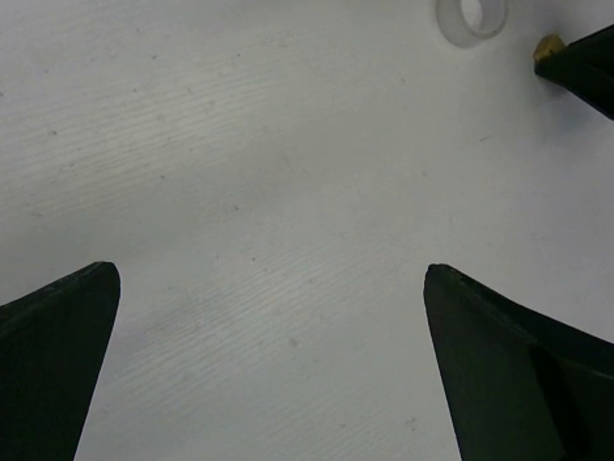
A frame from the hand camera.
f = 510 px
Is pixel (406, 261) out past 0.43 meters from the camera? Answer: Nope
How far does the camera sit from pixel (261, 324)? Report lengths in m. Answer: Along the camera's viewing axis, pixel (261, 324) is 0.295 meters out.
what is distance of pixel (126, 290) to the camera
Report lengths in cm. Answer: In this image, the depth of pixel (126, 290) is roughly 25.9 centimeters.
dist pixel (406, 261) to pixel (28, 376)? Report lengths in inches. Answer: The estimated distance from pixel (28, 376) to pixel (406, 261) is 10.7 inches.
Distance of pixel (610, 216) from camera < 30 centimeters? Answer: Nope
